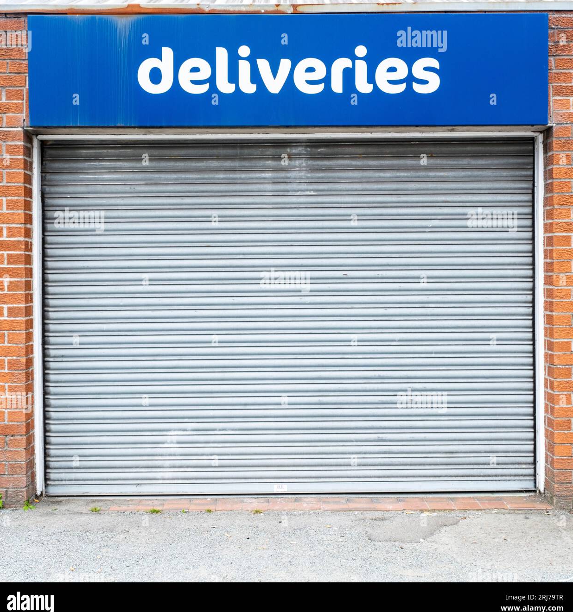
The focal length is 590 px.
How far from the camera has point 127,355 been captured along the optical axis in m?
5.53

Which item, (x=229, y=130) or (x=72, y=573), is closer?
(x=72, y=573)

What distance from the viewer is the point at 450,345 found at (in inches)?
219

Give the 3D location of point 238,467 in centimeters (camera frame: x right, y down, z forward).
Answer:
(-46, 152, 556)

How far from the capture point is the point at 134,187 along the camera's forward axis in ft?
18.0

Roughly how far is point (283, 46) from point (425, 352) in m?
3.03

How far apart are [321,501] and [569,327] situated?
2710mm

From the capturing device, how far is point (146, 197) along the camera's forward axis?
5517mm

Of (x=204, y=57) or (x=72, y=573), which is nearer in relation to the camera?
(x=72, y=573)

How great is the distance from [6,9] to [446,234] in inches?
172

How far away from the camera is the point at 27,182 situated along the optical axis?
17.1 ft

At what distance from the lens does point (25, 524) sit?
16.2 feet

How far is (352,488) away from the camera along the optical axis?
5.55 metres

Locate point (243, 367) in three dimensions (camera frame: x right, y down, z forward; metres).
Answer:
(-0.40, 0.58, 5.54)

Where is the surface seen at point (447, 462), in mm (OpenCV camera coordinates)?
(1522, 1476, 5576)

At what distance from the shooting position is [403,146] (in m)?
5.51

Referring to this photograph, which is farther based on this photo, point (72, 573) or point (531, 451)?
point (531, 451)

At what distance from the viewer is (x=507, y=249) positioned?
18.1ft

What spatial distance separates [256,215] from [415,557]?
3.20 m

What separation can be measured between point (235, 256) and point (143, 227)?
902mm

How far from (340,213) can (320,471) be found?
2442mm
